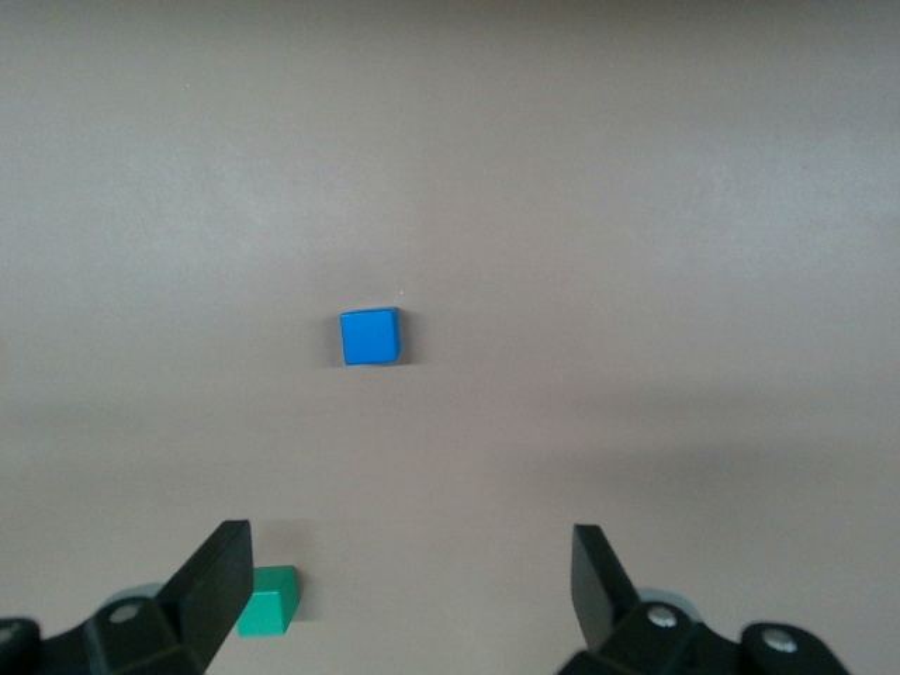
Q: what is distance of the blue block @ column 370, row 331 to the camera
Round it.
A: 20 in.
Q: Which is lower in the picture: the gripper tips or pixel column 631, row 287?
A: The gripper tips.
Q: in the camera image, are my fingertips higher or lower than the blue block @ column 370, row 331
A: Lower.
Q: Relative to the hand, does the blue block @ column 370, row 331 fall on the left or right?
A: Left.
